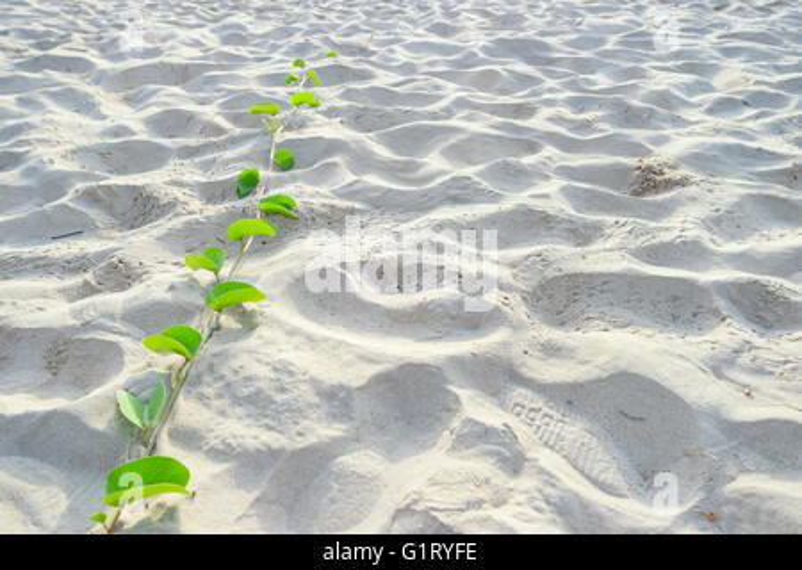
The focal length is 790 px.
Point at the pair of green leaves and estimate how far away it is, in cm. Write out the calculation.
Pixel: (145, 481)
Edge pixels: (106, 492), (188, 469)
Apparent span = sqrt((188 - 106)^2 + (492 - 469)^2) = 85 px
Actual span ≈ 8.8 cm
Distance from the camera = focal length * actual span / apparent span = 790 * 8.8 / 85 = 81.8 cm
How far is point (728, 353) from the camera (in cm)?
103.5
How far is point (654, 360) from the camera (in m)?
1.013
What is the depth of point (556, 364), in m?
1.027
